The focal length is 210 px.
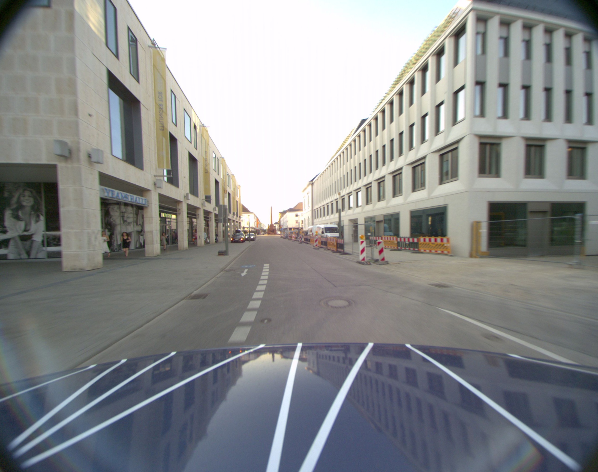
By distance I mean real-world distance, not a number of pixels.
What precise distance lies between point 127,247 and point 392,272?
15.1m

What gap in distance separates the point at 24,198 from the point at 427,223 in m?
46.4

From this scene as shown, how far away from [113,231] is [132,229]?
6.58 ft

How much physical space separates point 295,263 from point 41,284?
9.26 metres

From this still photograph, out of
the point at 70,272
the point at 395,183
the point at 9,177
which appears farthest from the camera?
the point at 395,183

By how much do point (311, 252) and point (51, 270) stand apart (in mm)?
13915

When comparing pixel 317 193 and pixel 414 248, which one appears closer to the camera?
pixel 414 248

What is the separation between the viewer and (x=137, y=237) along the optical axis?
17.2m

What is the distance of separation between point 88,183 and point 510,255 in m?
20.8

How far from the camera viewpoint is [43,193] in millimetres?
11030

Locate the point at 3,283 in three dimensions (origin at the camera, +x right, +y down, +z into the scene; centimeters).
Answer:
(-1001, 162, 718)

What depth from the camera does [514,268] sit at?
28.2 feet

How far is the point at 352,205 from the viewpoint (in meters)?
27.7

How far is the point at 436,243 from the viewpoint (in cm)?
1254

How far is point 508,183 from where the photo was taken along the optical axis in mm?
11466

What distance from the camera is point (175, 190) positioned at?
17008mm

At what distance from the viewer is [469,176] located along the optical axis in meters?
11.0

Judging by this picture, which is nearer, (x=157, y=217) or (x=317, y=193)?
(x=157, y=217)

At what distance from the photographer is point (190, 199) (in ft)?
65.2

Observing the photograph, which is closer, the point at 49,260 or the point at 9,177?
the point at 9,177

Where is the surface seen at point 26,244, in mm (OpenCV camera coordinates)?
(-14096, 463, 10972)

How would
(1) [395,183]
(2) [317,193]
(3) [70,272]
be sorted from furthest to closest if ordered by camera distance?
(2) [317,193], (1) [395,183], (3) [70,272]

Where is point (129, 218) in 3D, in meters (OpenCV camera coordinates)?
(-13.00, -1.34, 16.26)
